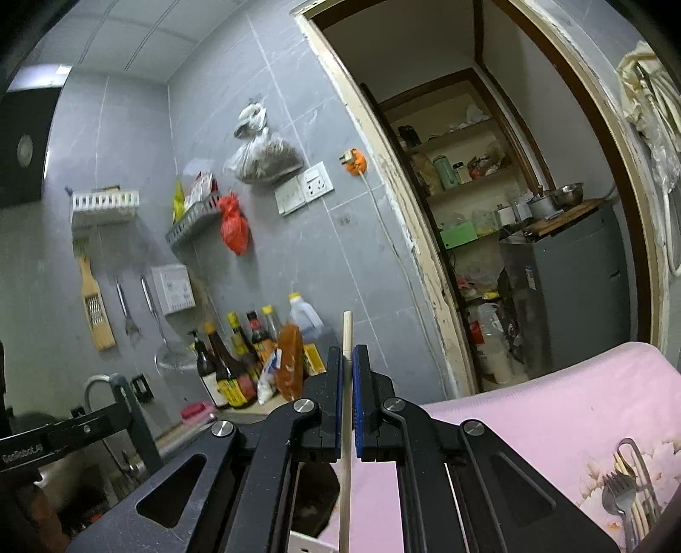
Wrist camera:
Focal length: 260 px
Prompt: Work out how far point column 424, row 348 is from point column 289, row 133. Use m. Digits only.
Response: 0.704

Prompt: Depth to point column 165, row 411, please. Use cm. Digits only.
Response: 61.7

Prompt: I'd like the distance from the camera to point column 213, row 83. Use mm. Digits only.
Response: 735

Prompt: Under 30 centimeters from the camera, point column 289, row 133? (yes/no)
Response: No.

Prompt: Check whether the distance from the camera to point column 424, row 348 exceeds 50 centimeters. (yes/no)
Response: Yes.

